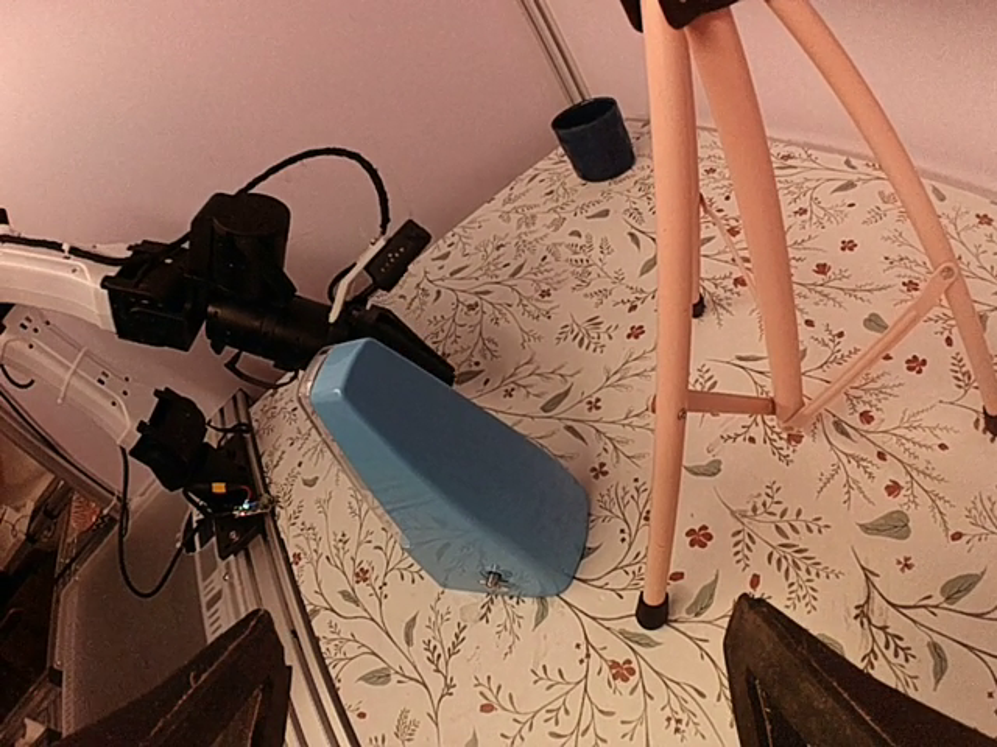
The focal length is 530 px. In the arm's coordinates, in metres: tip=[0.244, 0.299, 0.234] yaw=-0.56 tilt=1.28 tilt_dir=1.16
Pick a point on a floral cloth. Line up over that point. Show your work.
Floral cloth: pixel (857, 520)
Where the gripper would land: (691, 728)
Gap right in the image ≈ 0.125 m
Gap up in the image ≈ 0.093 m
Image right, in the arm's axes = (cos(yaw), sin(yaw)) = (cos(-0.56), sin(-0.56)) = (0.847, -0.531)
Image up, in the arm's axes = (-sin(yaw), cos(yaw)) = (0.531, 0.847)
Move = gap right × image right + gap up × image up = 0.125 × (0.847, -0.531) + 0.093 × (0.531, 0.847) = (0.155, 0.012) m
Target = tip + move = (0.244, 0.299) + (0.155, 0.012) = (0.399, 0.311) m
Distance to move = √(0.155² + 0.012²) = 0.155 m
Lined up before the move (within 0.02 m)? 0.155 ≥ 0.02, so no
